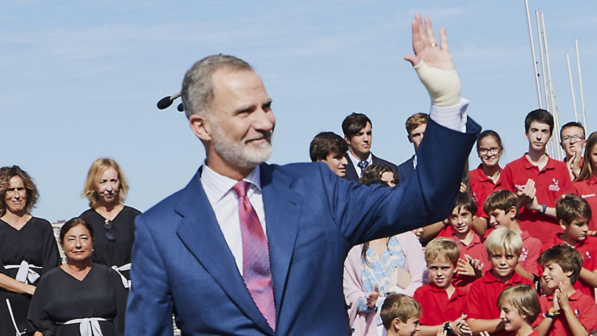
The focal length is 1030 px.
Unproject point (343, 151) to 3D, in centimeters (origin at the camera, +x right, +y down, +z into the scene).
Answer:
(35, -13, 805)

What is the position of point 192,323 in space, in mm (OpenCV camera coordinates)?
(-329, 484, 3197)

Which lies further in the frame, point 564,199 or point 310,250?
point 564,199

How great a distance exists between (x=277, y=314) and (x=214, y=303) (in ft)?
0.64

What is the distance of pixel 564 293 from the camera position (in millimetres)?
7109

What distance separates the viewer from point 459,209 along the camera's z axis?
7641 millimetres

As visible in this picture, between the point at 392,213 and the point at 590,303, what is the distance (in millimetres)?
4534

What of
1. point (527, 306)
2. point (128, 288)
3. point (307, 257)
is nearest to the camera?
point (307, 257)

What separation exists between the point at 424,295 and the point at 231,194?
405cm

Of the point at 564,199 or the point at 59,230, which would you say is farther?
the point at 59,230

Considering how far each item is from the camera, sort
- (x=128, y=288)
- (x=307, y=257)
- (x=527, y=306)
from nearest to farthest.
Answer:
(x=307, y=257) < (x=527, y=306) < (x=128, y=288)

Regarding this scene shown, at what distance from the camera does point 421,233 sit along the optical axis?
8078 mm

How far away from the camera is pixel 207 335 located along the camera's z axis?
10.4ft

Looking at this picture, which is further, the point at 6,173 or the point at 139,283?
the point at 6,173

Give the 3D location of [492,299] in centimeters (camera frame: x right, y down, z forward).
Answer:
(130, 88, 692)

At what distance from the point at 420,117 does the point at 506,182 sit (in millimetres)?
894

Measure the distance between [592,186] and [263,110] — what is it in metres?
5.88

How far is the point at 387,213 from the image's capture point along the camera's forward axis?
3.13m

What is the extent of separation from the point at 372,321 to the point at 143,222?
12.9 feet

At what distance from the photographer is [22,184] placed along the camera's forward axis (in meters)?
8.54

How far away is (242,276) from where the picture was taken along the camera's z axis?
10.5 ft

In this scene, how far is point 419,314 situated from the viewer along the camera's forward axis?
682 centimetres

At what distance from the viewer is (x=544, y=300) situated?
7270 millimetres
